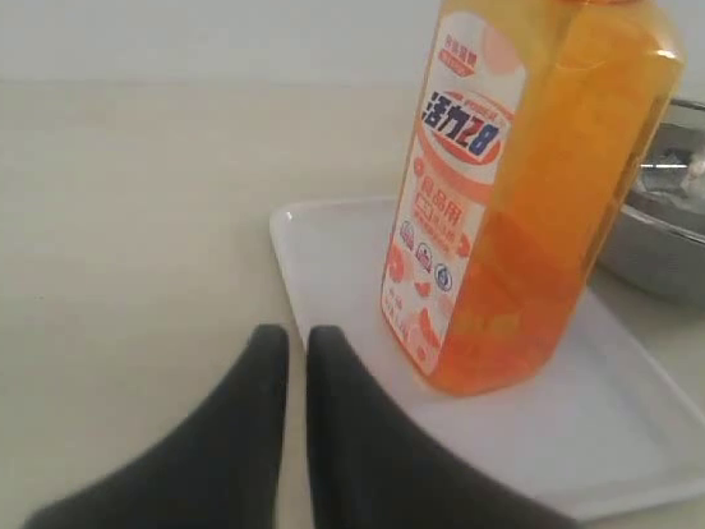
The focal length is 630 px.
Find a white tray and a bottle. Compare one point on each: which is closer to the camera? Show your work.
White tray: pixel (600, 437), depth: about 30.4 cm
Bottle: pixel (556, 67), depth: about 23.6 cm
Compare the depths: 23.6 < 30.4
Answer: bottle
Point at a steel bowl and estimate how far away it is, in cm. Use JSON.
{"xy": [660, 247], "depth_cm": 34.7}
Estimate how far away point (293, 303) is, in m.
0.367
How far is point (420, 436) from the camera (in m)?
0.077
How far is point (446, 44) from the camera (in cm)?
26.2
